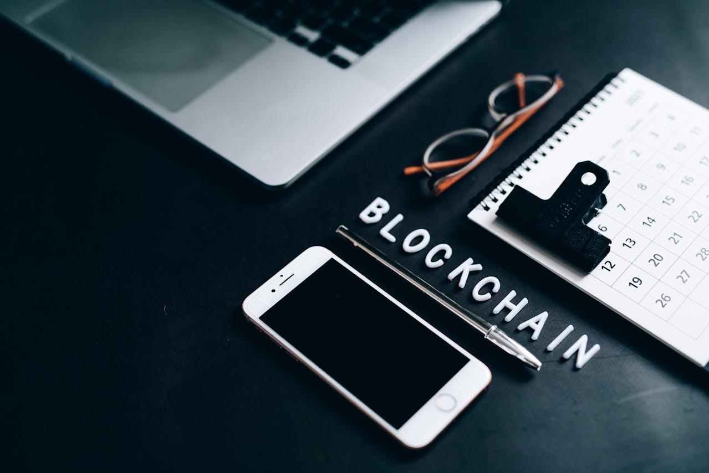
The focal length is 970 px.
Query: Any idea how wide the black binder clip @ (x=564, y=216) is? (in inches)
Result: 2.6 inches
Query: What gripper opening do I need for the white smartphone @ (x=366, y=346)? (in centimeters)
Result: 5.9 centimeters
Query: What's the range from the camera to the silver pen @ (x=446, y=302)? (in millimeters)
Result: 547 millimeters
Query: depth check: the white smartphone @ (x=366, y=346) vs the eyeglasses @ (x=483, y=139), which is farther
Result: the eyeglasses
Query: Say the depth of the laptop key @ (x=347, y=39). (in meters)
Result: 0.657 meters
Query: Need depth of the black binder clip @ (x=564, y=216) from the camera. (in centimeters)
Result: 55.2 centimeters
